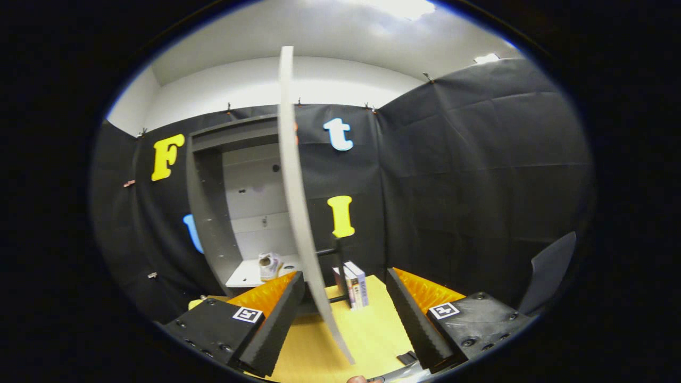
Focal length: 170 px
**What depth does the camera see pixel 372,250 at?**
50.8 inches

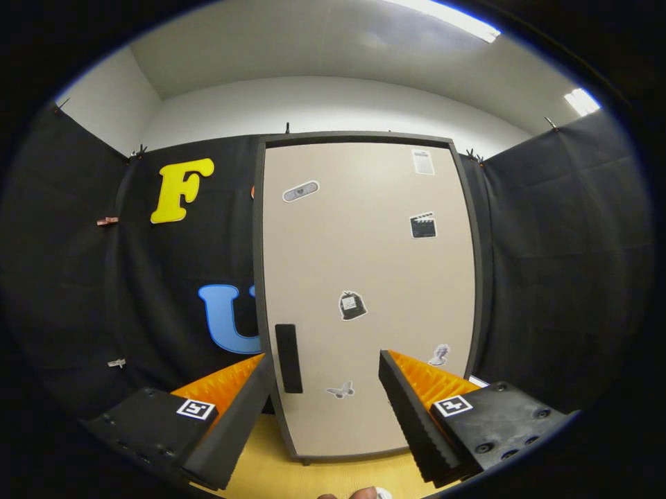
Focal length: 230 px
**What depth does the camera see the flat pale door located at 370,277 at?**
13.1 inches

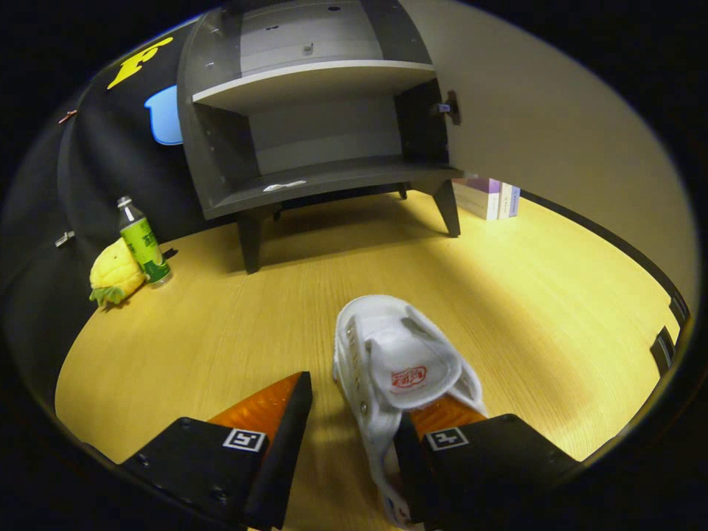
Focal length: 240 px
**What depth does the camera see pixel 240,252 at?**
16.4 inches

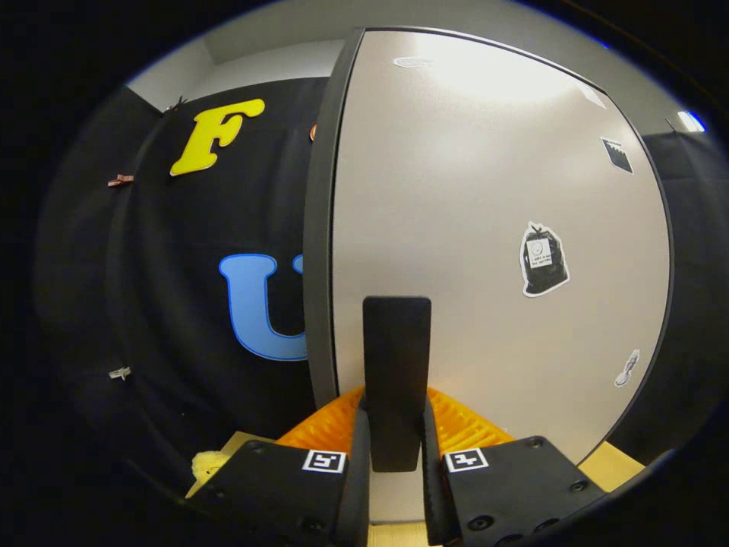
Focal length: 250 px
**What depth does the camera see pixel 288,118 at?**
22.1 inches

